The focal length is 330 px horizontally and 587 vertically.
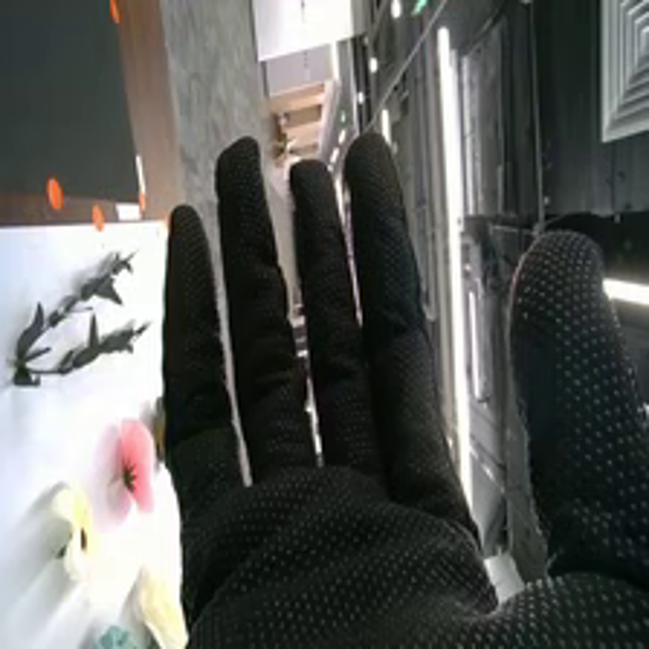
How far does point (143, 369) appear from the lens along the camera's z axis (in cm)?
33.6

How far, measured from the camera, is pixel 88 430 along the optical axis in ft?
0.85

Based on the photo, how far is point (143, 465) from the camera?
30.1 centimetres

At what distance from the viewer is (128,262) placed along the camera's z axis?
325 millimetres

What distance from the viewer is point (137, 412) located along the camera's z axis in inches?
12.60

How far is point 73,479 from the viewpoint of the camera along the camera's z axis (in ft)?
0.79

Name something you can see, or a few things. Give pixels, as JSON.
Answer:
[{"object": "dark leafy sprig", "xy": [85, 357]}]
